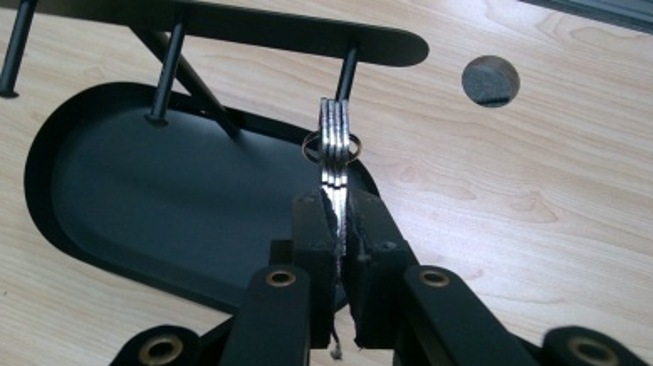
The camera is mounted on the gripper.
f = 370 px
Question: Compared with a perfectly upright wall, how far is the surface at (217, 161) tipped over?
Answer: 90°

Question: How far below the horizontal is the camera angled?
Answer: 77°

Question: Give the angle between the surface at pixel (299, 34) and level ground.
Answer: 89°

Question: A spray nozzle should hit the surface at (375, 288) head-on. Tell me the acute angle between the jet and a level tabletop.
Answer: 66°

